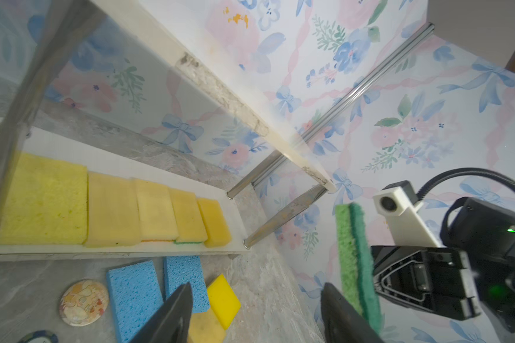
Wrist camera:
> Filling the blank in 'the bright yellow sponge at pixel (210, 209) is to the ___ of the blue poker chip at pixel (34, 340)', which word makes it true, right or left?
right
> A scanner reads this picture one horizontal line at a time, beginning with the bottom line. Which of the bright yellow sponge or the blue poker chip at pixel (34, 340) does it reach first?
the blue poker chip
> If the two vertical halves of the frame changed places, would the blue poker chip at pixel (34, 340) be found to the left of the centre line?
no
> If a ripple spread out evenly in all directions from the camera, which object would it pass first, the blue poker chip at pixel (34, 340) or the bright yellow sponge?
the blue poker chip
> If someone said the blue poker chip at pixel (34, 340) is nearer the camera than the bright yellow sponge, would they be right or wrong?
right
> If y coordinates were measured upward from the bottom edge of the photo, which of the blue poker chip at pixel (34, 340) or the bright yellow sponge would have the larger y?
the bright yellow sponge
